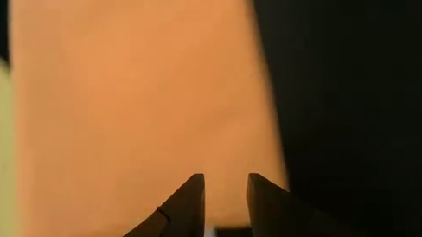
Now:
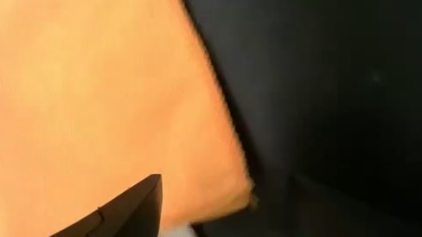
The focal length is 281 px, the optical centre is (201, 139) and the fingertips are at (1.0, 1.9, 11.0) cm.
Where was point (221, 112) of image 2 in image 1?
[271, 129]
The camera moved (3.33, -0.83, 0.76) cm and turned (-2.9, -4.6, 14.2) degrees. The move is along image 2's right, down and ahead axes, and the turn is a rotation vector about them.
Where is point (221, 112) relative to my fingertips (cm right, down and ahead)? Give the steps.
Match in image 1: (271, 129)
Lens distortion: small
With the camera's turn undone = (271, 129) rotated by (2.9, 4.6, -14.2) degrees = (289, 94)
Shift in x = 289 - 221 = 68 px
Pixels from centre = 289 - 201 = 88 px
Depth = (focal length * move right - pixels from centre * move ahead) / shift = (281 * 3.33 - 88 * 0.76) / 68 = (935.73 - 66.88) / 68 = 868.85 / 68 = 12.8 cm
Right of the camera = (x - centre x) * depth / focal length = (221 - 201) * 12.8 / 281 = 0.9 cm
Down from the camera = (y - centre y) * depth / focal length = (112 - 139) * 12.8 / 281 = -1.2 cm
From the fingertips = (right, down, depth) - fingertips = (0.9, -1.2, 12.8) - (1.0, 1.9, 11.0) = (-0.1, -3.1, 1.8) cm
Between the fingers? no
